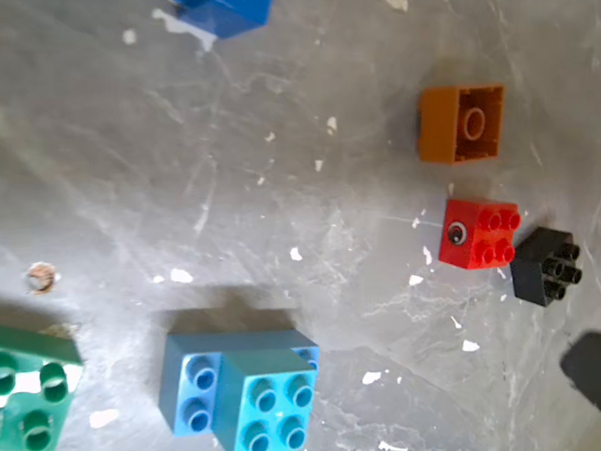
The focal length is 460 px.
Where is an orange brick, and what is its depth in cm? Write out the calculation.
Location: (460, 112)
Edge pixels: (421, 125), (500, 125)
Apparent size = 500 - 421 = 79 px
Physical size ≈ 3.8 cm
Distance = focal length · physical size / apparent size = 460 · 3.8 / 79 = 22.1 cm
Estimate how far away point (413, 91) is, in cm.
21.9
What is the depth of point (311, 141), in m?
0.20
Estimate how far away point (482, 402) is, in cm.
30.1
